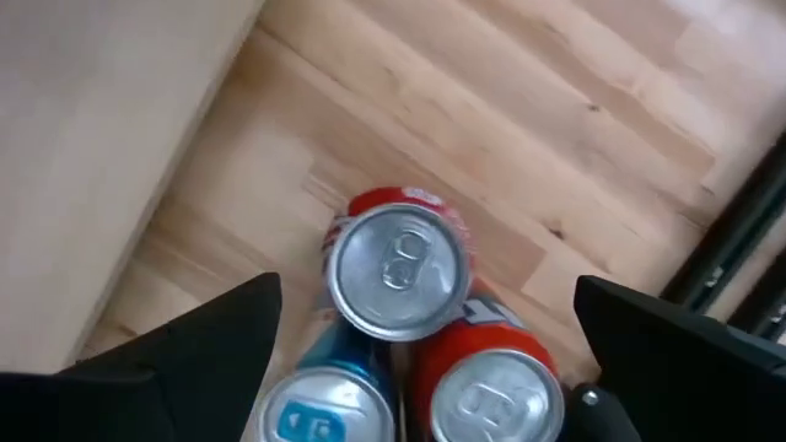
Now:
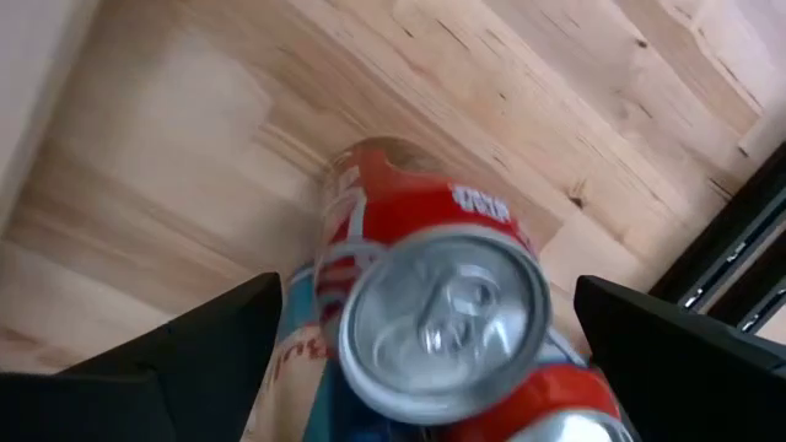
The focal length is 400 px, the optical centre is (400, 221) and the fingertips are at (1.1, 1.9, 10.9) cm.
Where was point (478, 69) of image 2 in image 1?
[461, 131]
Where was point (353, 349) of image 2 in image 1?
[339, 284]
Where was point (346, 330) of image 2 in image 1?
[335, 272]
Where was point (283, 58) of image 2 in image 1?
[321, 131]
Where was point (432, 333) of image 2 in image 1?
[388, 277]
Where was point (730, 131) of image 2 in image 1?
[690, 173]
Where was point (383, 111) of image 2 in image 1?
[392, 164]
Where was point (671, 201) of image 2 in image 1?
[646, 234]
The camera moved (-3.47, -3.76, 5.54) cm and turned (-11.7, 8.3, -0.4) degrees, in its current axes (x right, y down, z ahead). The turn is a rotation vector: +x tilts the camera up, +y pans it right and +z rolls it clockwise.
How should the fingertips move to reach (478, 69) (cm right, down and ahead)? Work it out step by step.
Match in image 1: (461, 131)
Lens distortion: small
With the camera's turn undone = (461, 131) rotated by (11.7, -8.3, 0.4) degrees = (406, 42)
Disparity in x = 406 − 478 = -72 px
Pixels from centre = 406 − 400 = 6 px
Depth = (focal length × move right − pixels from centre × move ahead) / disparity = (400 × (-3.47) − 6 × 5.54) / (-72) = (-1388 − 33.24) / (-72) = -1421.24 / (-72) = 19.7 cm
Right of the camera = (x − centre x) × depth / focal length = (478 − 400) × 19.7 / 400 = 3.8 cm
Down from the camera = (y − centre y) × depth / focal length = (69 − 221) × 19.7 / 400 = -7.5 cm
From the fingertips = (right, down, depth) − fingertips = (3.8, -7.5, 19.7) − (1.1, 1.9, 10.9) = (2.7, -9.4, 8.8) cm
Would the fingertips close on that exact spot? no
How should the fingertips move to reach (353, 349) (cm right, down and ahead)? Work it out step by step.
Match in image 1: (339, 284)
Lens distortion: small
With the camera's turn undone = (339, 284) rotated by (11.7, -8.3, 0.4) degrees = (279, 202)
Disparity in y = 202 − 349 = -147 px
Pixels from centre = 202 − 221 = -19 px
Depth = (focal length × move down − pixels from centre × move ahead) / disparity = (400 × (-3.76) − (-19) × 5.54) / (-147) = (-1504 − (-105.26)) / (-147) = -1398.74 / (-147) = 9.5 cm
Right of the camera = (x − centre x) × depth / focal length = (353 − 400) × 9.5 / 400 = -1.1 cm
Down from the camera = (y − centre y) × depth / focal length = (349 − 221) × 9.5 / 400 = 3.0 cm
From the fingertips = (right, down, depth) − fingertips = (-1.1, 3.0, 9.5) − (1.1, 1.9, 10.9) = (-2.2, 1.1, -1.4) cm
Would the fingertips close on that exact spot? maybe
